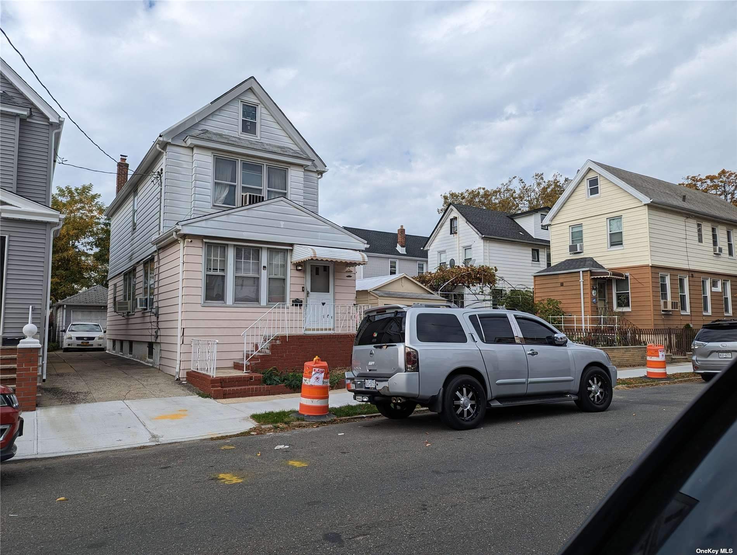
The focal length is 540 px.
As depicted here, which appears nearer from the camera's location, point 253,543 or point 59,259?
point 253,543

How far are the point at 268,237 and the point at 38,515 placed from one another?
35.4 ft

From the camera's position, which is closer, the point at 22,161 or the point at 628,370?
the point at 22,161

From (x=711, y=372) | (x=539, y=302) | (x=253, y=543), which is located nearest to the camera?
(x=253, y=543)

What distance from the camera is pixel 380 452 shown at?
23.0 ft

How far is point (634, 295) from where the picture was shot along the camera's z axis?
79.3 feet

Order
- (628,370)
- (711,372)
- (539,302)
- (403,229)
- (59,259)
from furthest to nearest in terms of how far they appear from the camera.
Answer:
1. (403,229)
2. (59,259)
3. (539,302)
4. (628,370)
5. (711,372)

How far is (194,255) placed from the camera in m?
14.2

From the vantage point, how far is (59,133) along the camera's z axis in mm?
16359

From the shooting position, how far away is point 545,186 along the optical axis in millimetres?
47531

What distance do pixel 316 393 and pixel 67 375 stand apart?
8.56 metres

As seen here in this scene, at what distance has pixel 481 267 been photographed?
1164 inches

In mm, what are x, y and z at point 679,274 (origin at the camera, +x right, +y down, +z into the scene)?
(14301, -152, 24922)

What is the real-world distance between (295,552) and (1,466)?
16.6 feet

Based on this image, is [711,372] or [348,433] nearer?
[348,433]

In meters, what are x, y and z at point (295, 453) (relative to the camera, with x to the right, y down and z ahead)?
(-0.96, 2.31, 7.12)

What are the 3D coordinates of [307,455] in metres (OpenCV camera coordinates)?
(-0.79, 2.30, 7.00)

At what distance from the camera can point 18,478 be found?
6.21 m

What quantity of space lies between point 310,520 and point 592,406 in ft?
22.8

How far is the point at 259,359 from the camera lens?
13.1 metres

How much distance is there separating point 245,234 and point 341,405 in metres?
6.16

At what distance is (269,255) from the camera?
50.6 ft

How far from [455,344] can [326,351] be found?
6400mm
